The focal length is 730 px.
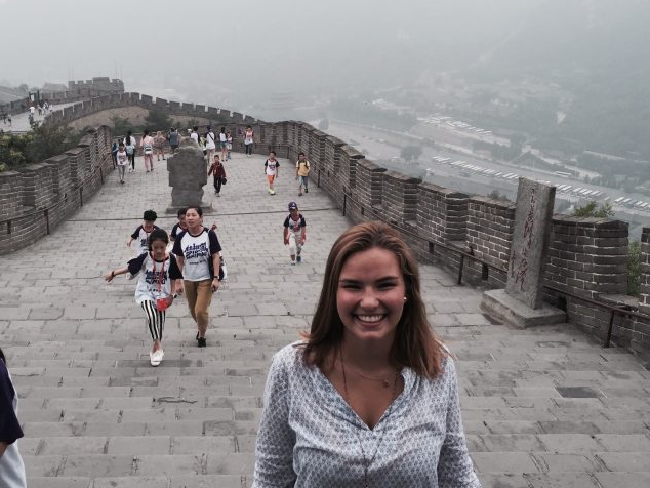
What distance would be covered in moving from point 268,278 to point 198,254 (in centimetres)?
379

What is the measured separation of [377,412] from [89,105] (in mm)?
42964

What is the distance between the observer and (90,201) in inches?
687

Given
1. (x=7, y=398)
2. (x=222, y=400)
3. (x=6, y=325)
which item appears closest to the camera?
(x=7, y=398)

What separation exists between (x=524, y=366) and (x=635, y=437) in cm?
131

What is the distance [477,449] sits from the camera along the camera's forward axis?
3891 millimetres

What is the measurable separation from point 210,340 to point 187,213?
116 centimetres

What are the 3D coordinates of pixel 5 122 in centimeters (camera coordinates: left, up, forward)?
(2022, 768, 4533)

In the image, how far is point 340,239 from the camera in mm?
1816

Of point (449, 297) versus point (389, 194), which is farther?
point (389, 194)

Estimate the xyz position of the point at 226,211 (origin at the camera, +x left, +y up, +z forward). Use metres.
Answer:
(2.21, 0.72, 16.24)

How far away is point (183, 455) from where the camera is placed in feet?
12.2

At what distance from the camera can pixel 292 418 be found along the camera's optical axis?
5.89 ft

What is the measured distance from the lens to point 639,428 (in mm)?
4200

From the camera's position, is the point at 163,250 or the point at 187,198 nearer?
the point at 163,250

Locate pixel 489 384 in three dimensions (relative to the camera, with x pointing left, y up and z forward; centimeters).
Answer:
(-109, -94, 496)

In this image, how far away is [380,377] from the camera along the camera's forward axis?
185 centimetres

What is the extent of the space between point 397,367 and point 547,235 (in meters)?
4.82

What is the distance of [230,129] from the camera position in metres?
29.9

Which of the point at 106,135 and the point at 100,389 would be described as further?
the point at 106,135

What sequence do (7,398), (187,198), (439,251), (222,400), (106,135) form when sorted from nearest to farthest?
(7,398) → (222,400) → (439,251) → (187,198) → (106,135)

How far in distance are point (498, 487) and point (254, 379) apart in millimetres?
2094

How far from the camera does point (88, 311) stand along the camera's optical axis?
287 inches
